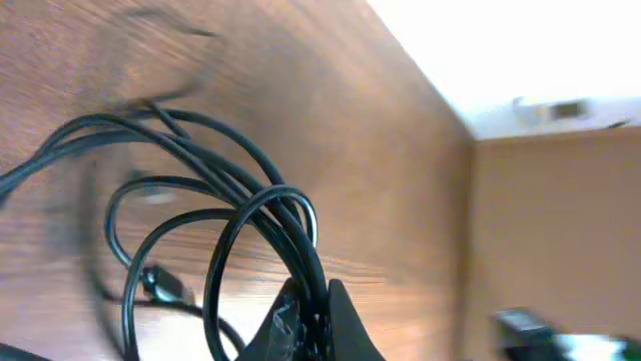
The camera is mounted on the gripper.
**I wonder if point (386, 277) is further away from the camera than point (187, 62). Write 1 for yes and 0 for no.**
1

**Which of the two, point (570, 26) or point (410, 342), is further from the camera? Tell me briefly.**
That would be point (410, 342).

**Point (59, 112) vs point (502, 250), which is nearer the lens? Tell me briefly.**
It looks like point (59, 112) is nearer.

